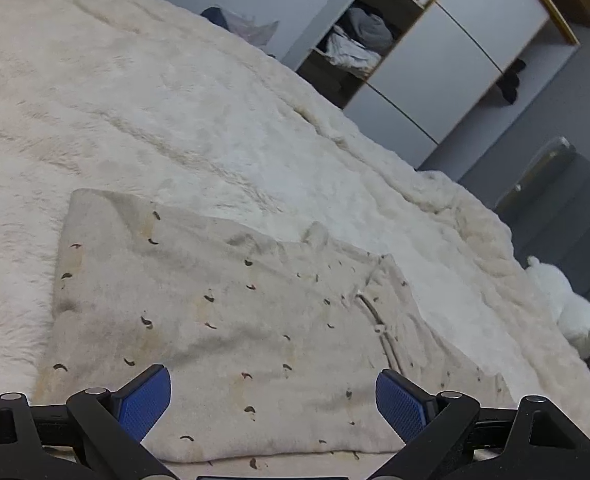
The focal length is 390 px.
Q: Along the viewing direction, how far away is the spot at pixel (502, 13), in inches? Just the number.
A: 68.4
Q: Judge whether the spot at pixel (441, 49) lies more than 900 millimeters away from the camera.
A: yes
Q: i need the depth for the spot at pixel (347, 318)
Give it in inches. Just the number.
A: 15.9
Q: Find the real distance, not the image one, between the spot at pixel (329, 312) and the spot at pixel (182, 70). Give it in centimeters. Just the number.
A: 54.9
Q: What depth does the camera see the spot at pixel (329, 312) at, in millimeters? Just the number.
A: 390
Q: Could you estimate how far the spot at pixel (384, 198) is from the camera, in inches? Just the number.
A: 35.3
